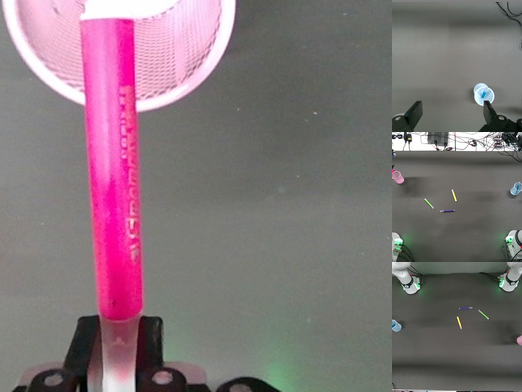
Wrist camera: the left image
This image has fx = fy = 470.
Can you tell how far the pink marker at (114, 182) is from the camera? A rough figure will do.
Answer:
Approximately 5 in
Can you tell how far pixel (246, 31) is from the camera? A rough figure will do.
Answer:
Approximately 11 in
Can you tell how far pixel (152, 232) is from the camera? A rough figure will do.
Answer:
Approximately 16 in
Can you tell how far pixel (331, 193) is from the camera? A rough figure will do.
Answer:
Approximately 15 in
